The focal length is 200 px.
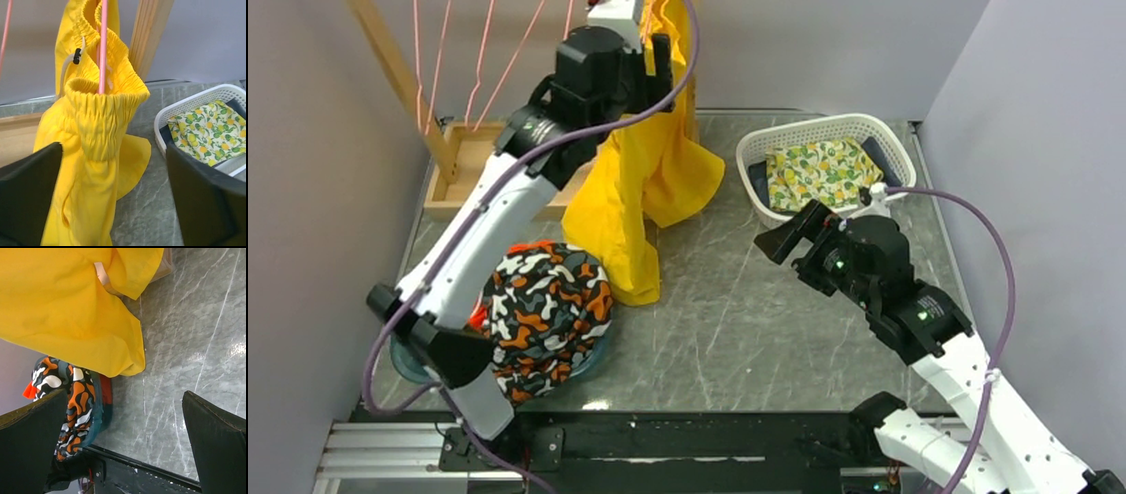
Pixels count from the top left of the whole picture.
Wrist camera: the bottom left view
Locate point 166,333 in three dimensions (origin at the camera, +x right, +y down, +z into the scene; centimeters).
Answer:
(8.9, -7.7, 41.0)

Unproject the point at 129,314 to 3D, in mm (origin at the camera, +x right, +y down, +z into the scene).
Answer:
(16, -131, 470)

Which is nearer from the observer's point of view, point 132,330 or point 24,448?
point 24,448

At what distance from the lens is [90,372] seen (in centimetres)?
45.9

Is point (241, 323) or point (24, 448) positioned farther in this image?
point (241, 323)

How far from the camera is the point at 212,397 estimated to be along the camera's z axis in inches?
13.36

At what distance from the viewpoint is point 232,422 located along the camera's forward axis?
85 millimetres

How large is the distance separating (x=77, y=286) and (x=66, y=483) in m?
0.49

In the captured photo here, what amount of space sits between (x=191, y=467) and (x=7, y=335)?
38.7 centimetres

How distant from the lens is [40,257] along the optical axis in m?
0.33

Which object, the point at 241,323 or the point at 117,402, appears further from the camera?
the point at 117,402

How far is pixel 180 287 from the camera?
1.267 ft

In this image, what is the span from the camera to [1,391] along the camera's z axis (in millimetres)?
734

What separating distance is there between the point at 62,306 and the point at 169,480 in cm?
39.6

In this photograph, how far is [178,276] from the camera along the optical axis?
0.39 metres

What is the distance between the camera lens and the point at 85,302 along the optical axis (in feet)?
1.29

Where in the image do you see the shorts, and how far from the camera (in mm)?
[49, 304], 348 mm

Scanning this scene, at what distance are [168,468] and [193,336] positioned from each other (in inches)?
10.49
